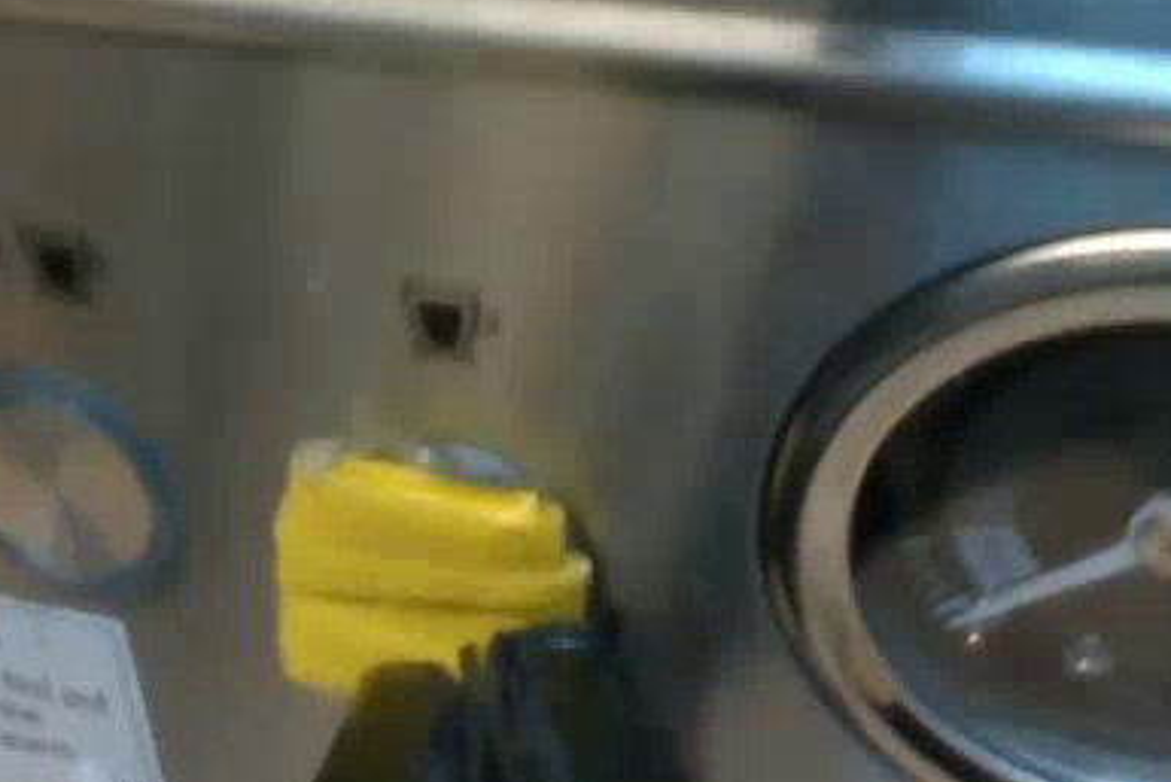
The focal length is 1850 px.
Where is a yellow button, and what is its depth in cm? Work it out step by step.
Position in the image: (418, 561)
Edge pixels: (275, 572), (594, 572)
Size in the image = 594 - 275 = 319 px
Real size ~ 2.2 cm
Depth = focal length * real size / size in the image = 1850 * 2.2 / 319 = 12.8 cm
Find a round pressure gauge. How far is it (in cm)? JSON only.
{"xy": [1129, 537], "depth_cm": 11.5}
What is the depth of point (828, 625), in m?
0.123
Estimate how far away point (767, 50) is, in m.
0.105
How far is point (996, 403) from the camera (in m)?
0.112
